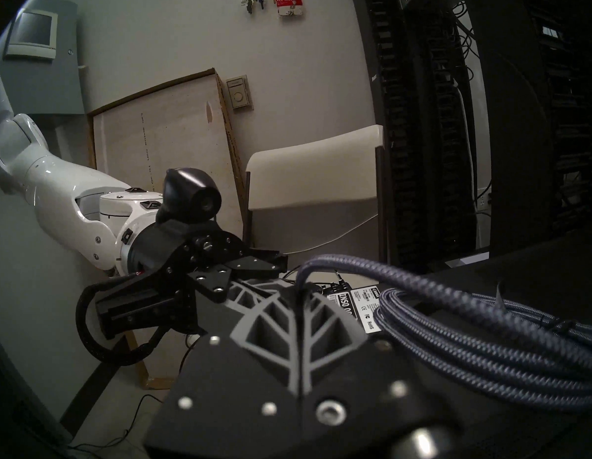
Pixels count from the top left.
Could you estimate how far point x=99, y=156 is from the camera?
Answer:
91.7cm or so.
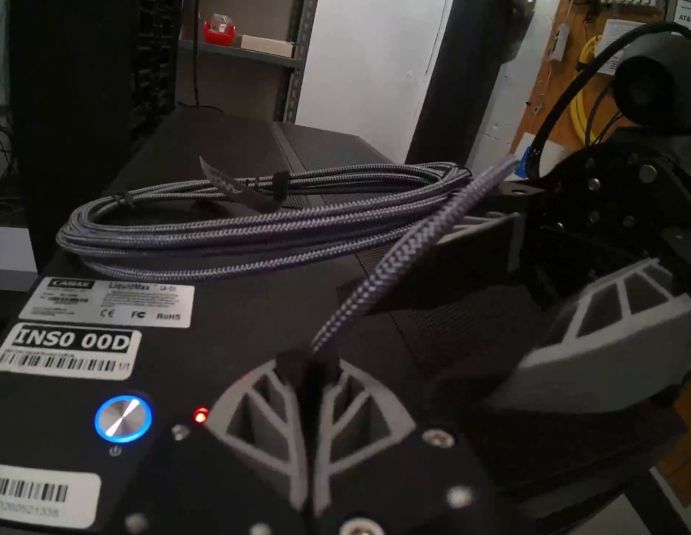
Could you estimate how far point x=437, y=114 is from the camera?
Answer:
157.3cm or so.
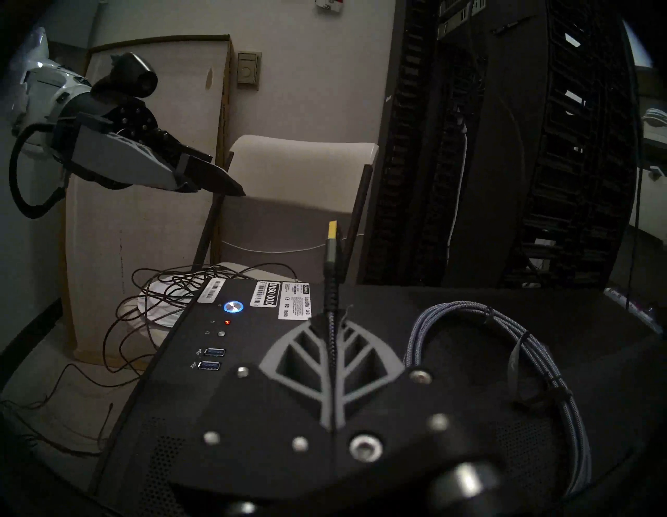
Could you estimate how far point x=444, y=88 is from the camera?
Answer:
84.4cm or so.
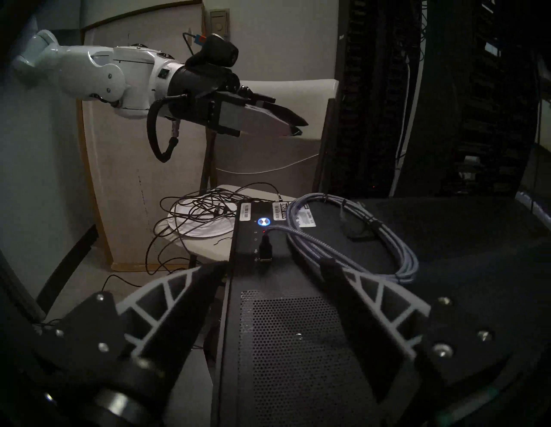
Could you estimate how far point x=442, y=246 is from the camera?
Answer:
25.6cm or so.
